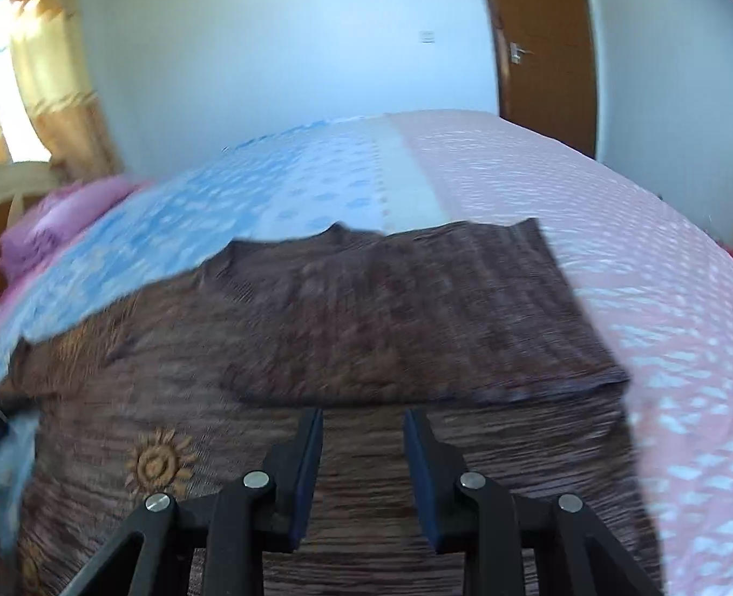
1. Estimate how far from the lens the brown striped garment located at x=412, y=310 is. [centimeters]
21.2 cm.
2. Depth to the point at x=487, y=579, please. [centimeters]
That's 3.9 cm.
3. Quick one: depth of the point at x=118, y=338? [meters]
Approximately 0.247 m.
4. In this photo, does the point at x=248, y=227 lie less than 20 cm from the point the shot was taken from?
nope
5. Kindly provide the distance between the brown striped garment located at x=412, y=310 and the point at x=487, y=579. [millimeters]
~178 mm
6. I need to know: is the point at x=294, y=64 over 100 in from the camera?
nope
